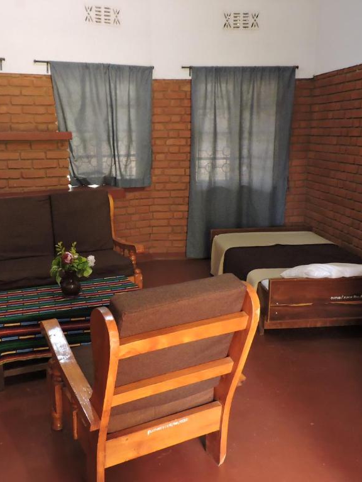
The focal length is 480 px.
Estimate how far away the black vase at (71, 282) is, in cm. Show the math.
Endpoints: (70, 271), (70, 297)
Physical span ≈ 17.4 cm
Apparent span = 297 - 271 = 26 px
Depth = focal length × physical span / apparent span = 480 × 17.4 / 26 = 321.2 cm
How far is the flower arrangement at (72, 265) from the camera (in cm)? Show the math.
Endpoints: (51, 262), (95, 262)
Physical span ≈ 29.3 cm
Apparent span = 95 - 51 = 44 px
Depth = focal length × physical span / apparent span = 480 × 29.3 / 44 = 319.6 cm
